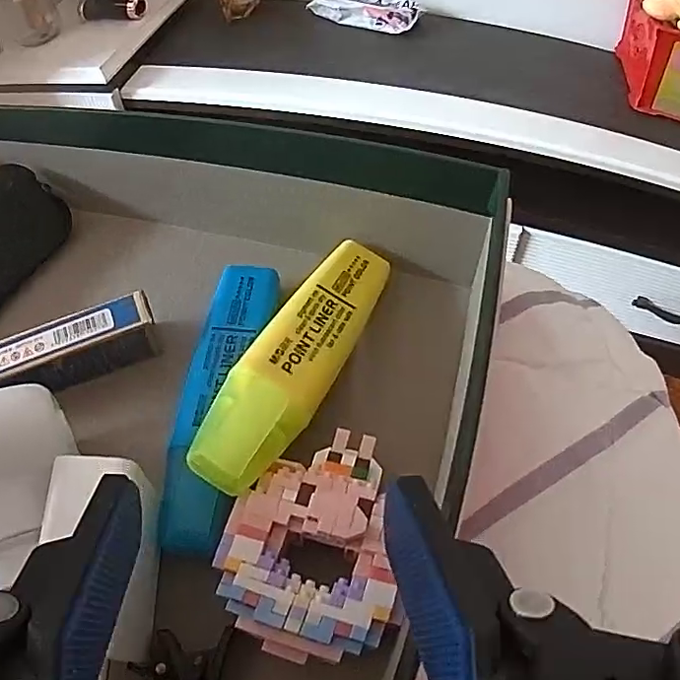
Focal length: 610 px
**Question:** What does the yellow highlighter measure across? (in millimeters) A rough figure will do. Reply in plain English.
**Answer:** Around 26 mm across.

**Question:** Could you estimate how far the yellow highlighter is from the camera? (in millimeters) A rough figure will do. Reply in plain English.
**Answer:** It's 167 mm away.

